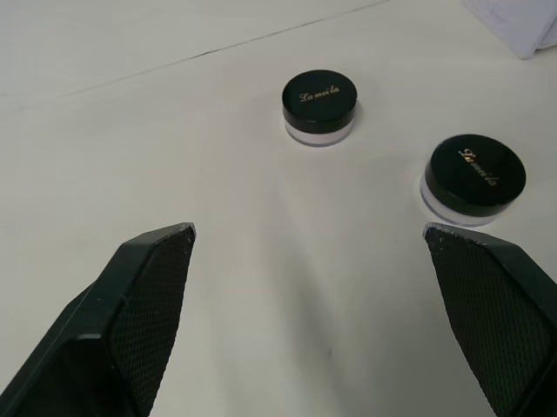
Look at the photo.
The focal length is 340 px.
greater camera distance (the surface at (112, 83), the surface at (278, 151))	the surface at (112, 83)
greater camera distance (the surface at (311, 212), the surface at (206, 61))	the surface at (206, 61)
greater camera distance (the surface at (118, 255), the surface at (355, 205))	the surface at (355, 205)
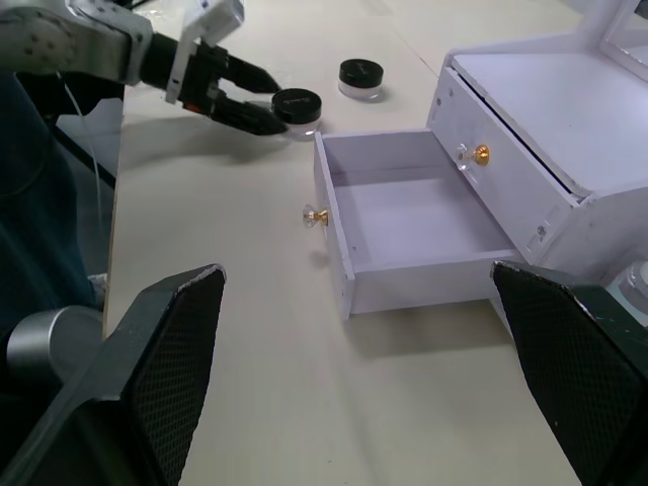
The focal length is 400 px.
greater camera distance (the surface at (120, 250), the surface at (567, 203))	the surface at (120, 250)
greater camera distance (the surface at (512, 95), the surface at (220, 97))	the surface at (220, 97)
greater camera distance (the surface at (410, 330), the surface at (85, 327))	the surface at (85, 327)
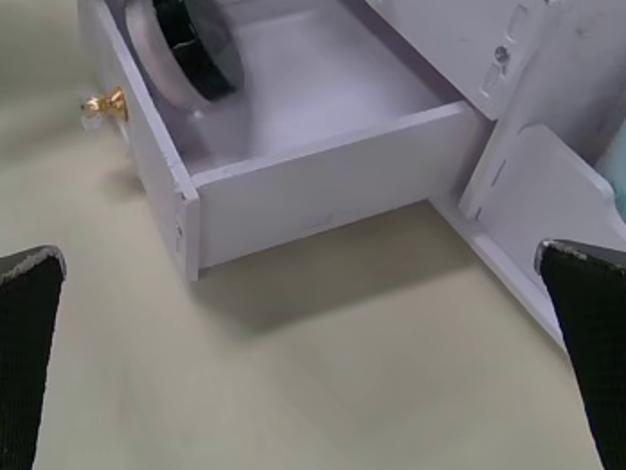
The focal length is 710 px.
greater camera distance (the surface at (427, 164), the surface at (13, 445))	the surface at (427, 164)
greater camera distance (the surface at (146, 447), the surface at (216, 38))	the surface at (216, 38)
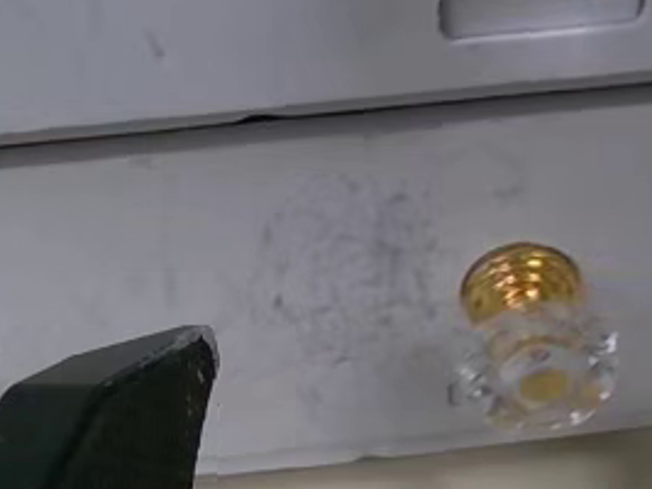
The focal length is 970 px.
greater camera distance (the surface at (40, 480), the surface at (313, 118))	the surface at (313, 118)
